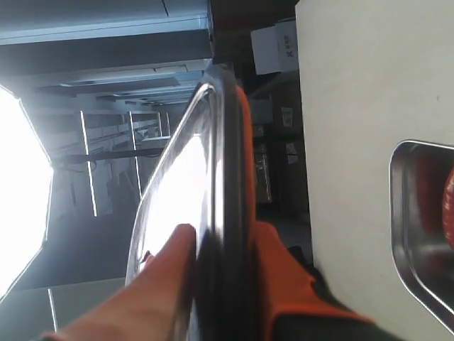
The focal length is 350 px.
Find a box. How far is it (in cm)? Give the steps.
Location: (412, 213)
Edges: (421, 141), (421, 304)
Size in the image = 304 − 141 = 163 px
Physical size ≈ 14.7 cm
Depth = focal length × physical size ÷ size in the image = 350 × 14.7 ÷ 163 = 31.6 cm
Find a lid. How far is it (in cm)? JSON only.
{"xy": [220, 142], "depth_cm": 10.5}
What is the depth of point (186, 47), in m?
2.746
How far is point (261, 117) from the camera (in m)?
2.033
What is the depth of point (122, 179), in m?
3.853
